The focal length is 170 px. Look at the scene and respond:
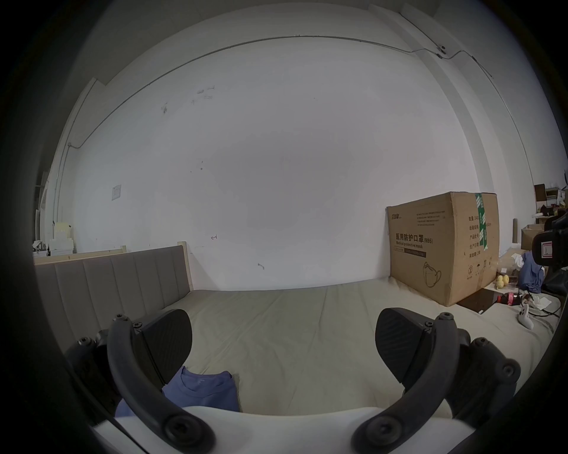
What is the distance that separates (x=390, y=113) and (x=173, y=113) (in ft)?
6.777

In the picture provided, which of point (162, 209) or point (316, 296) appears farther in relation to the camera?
point (162, 209)

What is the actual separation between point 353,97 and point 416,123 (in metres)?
0.628

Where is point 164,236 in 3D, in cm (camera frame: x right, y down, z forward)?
(-101.2, 7.8, 119.0)

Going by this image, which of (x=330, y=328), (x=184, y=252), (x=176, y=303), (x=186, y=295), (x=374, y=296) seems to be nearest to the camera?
(x=330, y=328)

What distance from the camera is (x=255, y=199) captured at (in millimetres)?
1135

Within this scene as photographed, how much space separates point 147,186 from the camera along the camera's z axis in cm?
120.9

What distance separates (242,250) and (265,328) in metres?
0.629

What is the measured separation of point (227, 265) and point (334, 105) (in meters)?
1.507

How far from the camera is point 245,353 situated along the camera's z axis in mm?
447

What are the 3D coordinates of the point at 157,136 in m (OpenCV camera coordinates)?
(-1.287, -0.925, 1.209)

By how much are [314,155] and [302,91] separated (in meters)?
0.637

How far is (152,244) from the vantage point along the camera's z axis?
1.201 m

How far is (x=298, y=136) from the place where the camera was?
110.9 cm

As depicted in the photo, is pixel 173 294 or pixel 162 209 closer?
pixel 173 294

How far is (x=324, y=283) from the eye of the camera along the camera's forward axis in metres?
1.090

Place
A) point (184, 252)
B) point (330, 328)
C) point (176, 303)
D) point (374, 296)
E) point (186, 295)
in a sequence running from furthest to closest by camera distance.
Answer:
point (184, 252) → point (186, 295) → point (176, 303) → point (374, 296) → point (330, 328)

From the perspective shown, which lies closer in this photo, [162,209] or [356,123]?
[356,123]

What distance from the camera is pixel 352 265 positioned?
1078 mm

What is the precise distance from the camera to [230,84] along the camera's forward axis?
1.165 m

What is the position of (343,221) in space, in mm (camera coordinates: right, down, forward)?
(399, -41, 1086)

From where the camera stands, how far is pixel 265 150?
113.0 centimetres

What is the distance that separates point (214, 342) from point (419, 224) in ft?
3.589
